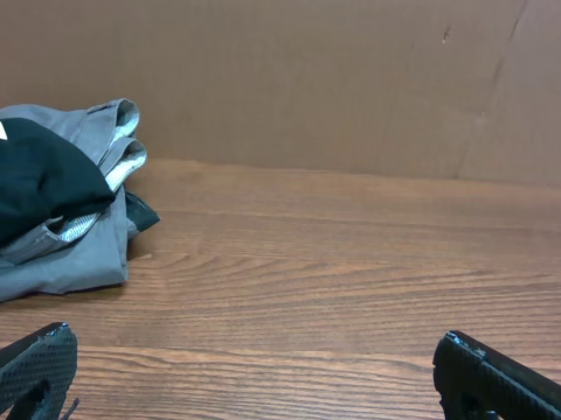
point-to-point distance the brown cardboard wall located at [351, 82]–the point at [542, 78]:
29.2 cm
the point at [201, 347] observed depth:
29.5 cm
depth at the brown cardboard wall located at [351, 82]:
56.5 cm
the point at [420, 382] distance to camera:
29.4 cm
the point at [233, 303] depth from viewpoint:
34.0 cm
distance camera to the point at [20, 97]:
53.3 cm
